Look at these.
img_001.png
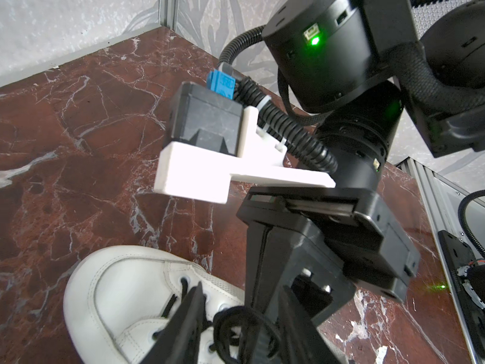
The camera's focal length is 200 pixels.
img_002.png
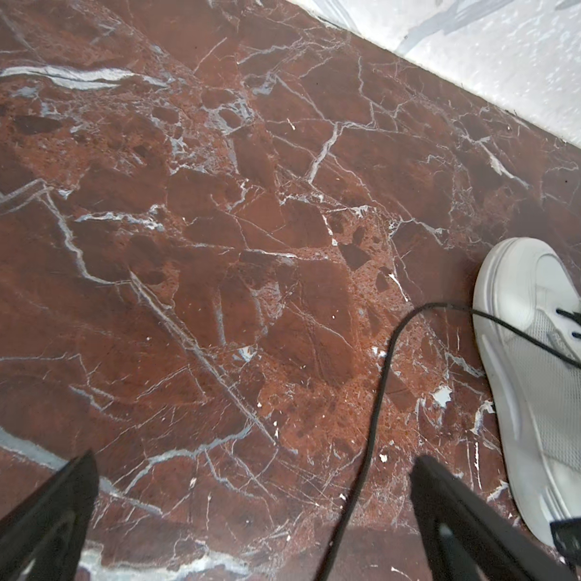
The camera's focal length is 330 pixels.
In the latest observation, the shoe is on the right.
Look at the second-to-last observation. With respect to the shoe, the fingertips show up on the right side of the frame.
